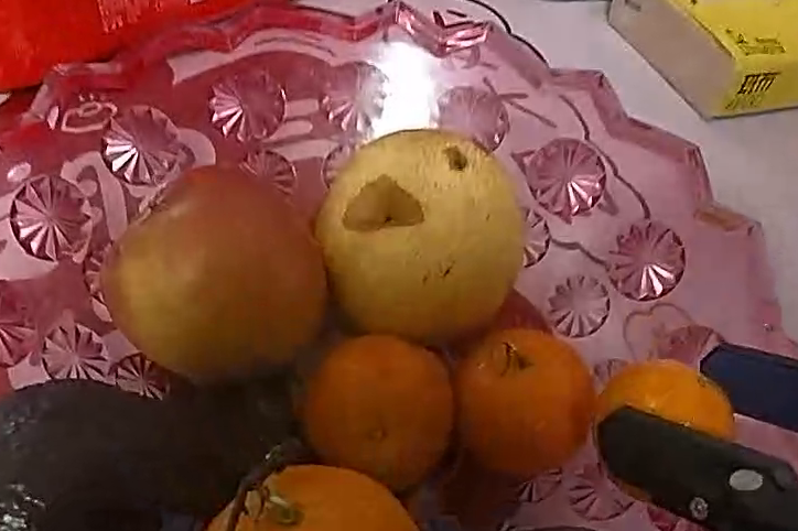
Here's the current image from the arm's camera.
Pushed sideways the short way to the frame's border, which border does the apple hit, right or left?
left

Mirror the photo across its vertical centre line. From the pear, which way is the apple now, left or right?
right

